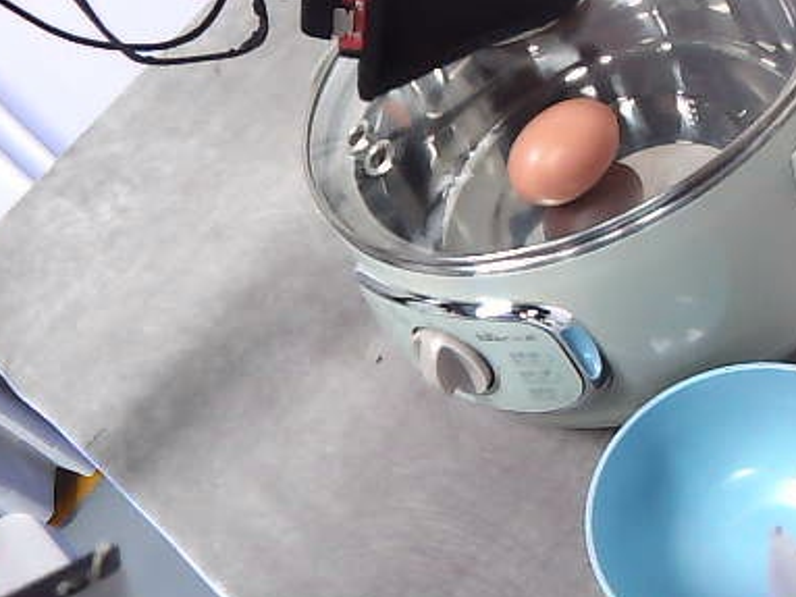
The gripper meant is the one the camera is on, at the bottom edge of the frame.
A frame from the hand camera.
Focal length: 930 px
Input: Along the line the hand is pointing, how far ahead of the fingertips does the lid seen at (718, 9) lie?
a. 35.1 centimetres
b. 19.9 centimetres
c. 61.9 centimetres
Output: a
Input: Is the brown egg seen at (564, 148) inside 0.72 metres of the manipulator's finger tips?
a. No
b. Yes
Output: b
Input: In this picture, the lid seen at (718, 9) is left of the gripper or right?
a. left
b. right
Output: b
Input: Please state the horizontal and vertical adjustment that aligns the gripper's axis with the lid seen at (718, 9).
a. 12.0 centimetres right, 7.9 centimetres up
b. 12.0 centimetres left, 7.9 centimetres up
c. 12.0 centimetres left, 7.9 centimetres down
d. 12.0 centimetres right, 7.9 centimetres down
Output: a
